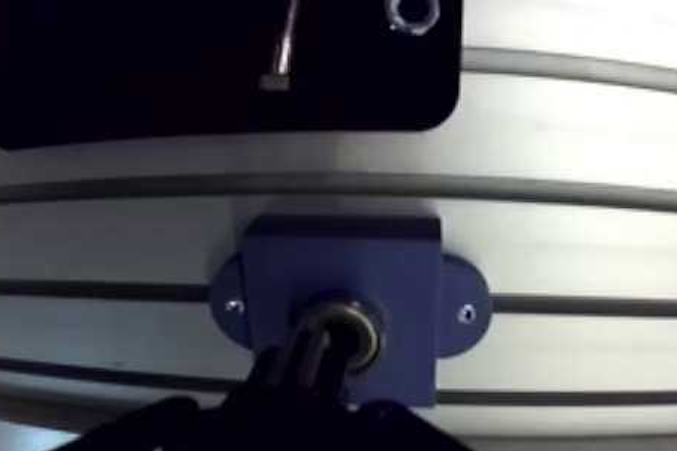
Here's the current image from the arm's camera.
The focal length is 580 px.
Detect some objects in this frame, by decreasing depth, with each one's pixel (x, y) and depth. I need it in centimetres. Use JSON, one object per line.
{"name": "blue mounting block", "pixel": [427, 304], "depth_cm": 21.5}
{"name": "metal bolt", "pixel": [277, 78], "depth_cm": 18.1}

